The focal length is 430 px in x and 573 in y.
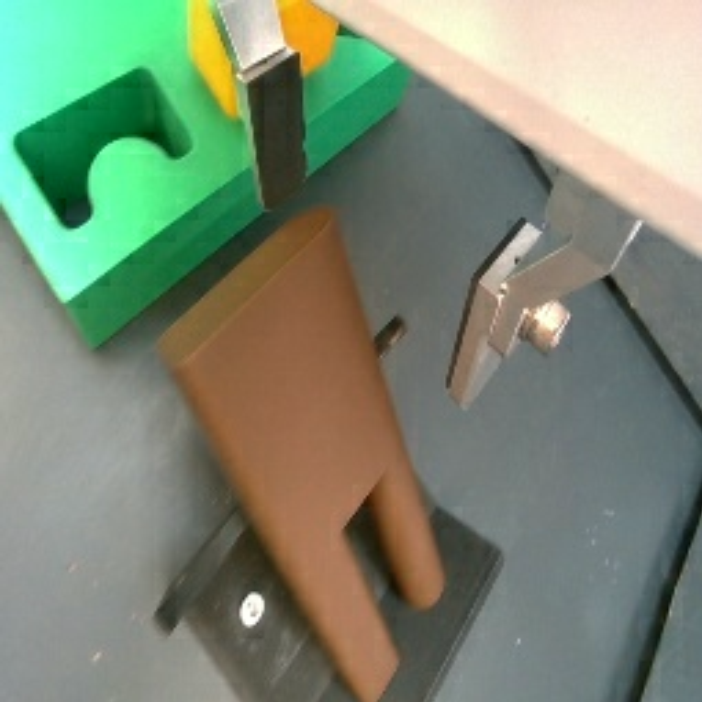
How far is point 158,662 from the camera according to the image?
18.6cm

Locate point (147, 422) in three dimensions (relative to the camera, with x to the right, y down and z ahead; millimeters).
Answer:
(-99, 26, 206)

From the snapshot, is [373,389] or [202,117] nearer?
[373,389]

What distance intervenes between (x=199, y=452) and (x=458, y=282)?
0.181m

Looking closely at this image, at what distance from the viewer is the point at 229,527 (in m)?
0.154

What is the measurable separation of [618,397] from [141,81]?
33.6 centimetres

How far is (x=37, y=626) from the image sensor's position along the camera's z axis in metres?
0.175

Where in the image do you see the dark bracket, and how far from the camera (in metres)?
(293, 645), 0.199 metres

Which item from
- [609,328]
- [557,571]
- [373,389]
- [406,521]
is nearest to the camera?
[373,389]

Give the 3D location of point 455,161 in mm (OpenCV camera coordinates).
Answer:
(76, -103, 312)

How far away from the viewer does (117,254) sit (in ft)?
0.559

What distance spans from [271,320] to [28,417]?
0.467ft

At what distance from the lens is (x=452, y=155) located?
312 mm

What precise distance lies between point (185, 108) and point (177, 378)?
0.123 meters

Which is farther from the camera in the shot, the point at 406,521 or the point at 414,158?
the point at 414,158

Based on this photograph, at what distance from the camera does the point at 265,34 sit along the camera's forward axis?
0.139 m

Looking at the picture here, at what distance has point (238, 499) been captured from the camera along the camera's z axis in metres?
0.212

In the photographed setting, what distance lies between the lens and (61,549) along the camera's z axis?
0.183 m
